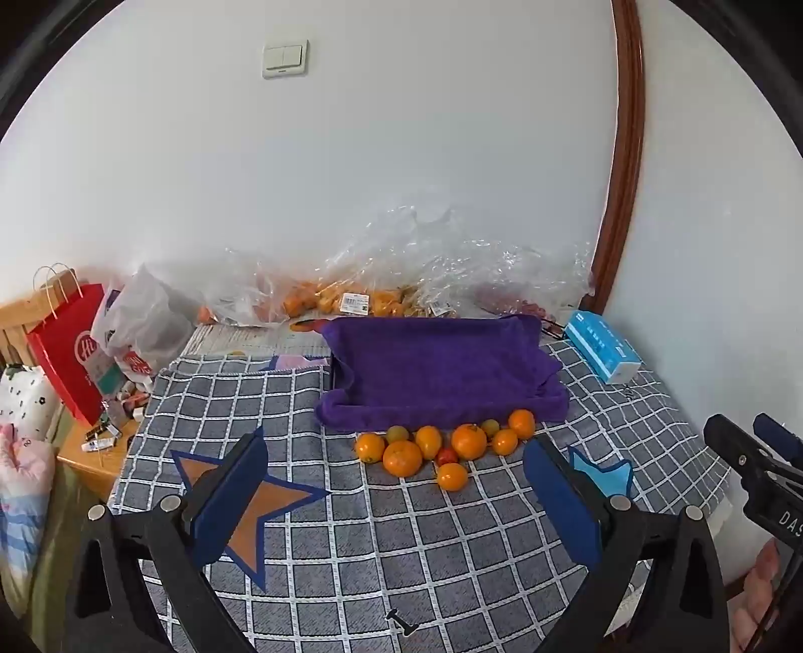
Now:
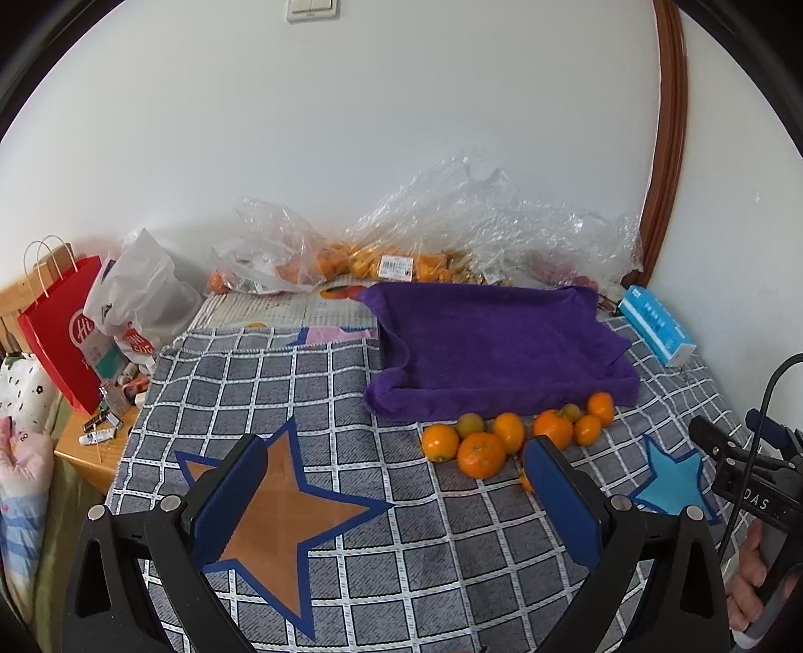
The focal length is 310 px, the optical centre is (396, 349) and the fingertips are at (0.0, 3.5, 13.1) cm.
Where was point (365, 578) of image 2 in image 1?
[304, 545]
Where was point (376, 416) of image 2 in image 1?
[324, 427]
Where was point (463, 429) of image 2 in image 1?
[390, 438]
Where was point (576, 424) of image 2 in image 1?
[494, 436]
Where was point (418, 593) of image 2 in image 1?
[343, 559]
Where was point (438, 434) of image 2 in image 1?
[367, 440]
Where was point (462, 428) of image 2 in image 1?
[389, 437]
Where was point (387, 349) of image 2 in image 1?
[338, 374]
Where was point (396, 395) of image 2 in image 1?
[338, 410]
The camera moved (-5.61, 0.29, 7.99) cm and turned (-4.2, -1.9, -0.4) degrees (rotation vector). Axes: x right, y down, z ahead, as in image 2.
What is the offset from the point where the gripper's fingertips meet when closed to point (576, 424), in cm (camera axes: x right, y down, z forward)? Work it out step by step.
In image 1: (494, 436)
Lens distortion: too large to triangulate
Estimated depth: about 27.2 cm
Right of the camera: about 18.5 cm
Down from the camera: about 7.7 cm
Offset = (right, down, depth) - fingertips = (18.5, 7.7, 27.2) - (0.0, 3.5, 13.1) = (18.5, 4.2, 14.1) cm
Would closing now pinch that exact spot? no
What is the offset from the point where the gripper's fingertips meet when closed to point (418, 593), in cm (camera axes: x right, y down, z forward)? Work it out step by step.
In image 1: (343, 559)
Lens distortion: too large to triangulate
Estimated depth: about 16.5 cm
Right of the camera: about 1.5 cm
Down from the camera: about 17.0 cm
Offset = (right, down, depth) - fingertips = (1.5, 17.0, 16.5) - (0.0, 3.5, 13.1) = (1.5, 13.5, 3.4) cm
Would closing now pinch that exact spot? no
